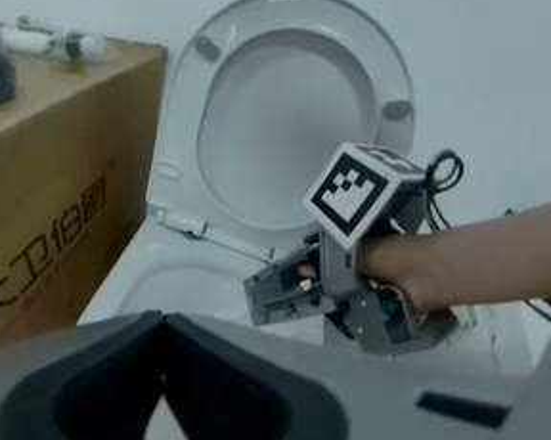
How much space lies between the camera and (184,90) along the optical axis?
0.371m

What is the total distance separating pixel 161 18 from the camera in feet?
1.610

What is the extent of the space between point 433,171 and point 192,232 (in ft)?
1.287

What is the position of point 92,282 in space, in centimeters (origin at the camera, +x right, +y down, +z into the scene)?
(-39.2, 15.5, 55.8)

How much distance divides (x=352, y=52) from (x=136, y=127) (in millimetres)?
426

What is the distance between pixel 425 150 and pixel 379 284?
53.4 centimetres

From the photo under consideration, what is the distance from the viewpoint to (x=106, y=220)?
1.736 feet

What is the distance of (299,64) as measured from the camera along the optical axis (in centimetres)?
36.5

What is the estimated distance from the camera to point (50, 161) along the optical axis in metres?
0.287

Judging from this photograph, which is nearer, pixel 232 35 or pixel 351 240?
pixel 351 240

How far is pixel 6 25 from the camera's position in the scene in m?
0.340

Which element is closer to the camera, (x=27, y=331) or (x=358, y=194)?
(x=358, y=194)

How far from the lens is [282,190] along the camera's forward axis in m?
0.464

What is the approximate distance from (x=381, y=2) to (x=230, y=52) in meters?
0.358

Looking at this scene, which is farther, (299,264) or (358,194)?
(299,264)

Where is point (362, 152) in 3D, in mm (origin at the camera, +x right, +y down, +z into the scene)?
(70, -51, 234)

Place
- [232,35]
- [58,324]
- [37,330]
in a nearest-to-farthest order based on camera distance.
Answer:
[232,35], [37,330], [58,324]

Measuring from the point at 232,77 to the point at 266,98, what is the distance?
2.24 inches

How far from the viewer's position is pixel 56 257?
0.381 metres

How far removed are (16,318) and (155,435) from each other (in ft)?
0.903

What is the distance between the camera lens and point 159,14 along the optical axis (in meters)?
0.486

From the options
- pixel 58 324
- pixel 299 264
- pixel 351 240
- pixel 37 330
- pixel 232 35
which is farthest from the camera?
pixel 58 324

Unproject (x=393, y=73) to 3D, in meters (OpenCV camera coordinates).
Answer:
(0.162, -0.179, 0.359)
